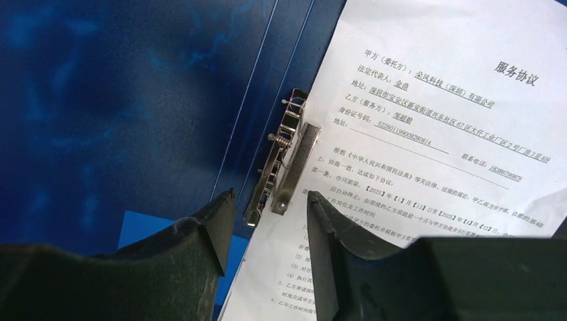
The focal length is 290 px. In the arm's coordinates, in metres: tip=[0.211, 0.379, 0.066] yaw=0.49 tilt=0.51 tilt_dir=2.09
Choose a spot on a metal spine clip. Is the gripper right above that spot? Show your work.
Metal spine clip: pixel (287, 160)
Spot straight below the gripper: (272, 164)
Offset right in the picture ≈ 0.010 m
Offset up in the picture ≈ 0.002 m
Picture right, in the arm's axes = (cos(yaw), sin(yaw)) = (cos(0.49), sin(0.49)) = (0.882, 0.471)
Picture up, in the arm's axes = (-sin(yaw), cos(yaw)) = (-0.471, 0.882)
Move = offset right * picture right + offset up * picture up = 0.010 * (0.882, 0.471) + 0.002 * (-0.471, 0.882) = (0.008, 0.006) m
Target = tip + move = (0.211, 0.379) + (0.008, 0.006) = (0.219, 0.385) m
Length of the move = sqrt(0.008^2 + 0.006^2) = 0.010 m
Lined up (within 0.02 m)? 0.010 < 0.02, so yes
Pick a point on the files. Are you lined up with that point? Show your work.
Files: pixel (434, 134)
Spot straight below the gripper: (272, 164)
Offset right in the picture ≈ 0.108 m
Offset up in the picture ≈ 0.020 m
Picture right, in the arm's axes = (cos(yaw), sin(yaw)) = (cos(0.49), sin(0.49)) = (0.882, 0.471)
Picture up, in the arm's axes = (-sin(yaw), cos(yaw)) = (-0.471, 0.882)
Move = offset right * picture right + offset up * picture up = 0.108 * (0.882, 0.471) + 0.020 * (-0.471, 0.882) = (0.086, 0.069) m
Target = tip + move = (0.211, 0.379) + (0.086, 0.069) = (0.297, 0.448) m
Length of the move = sqrt(0.086^2 + 0.069^2) = 0.110 m
Lined up (within 0.02 m)? 0.110 >= 0.02, so no
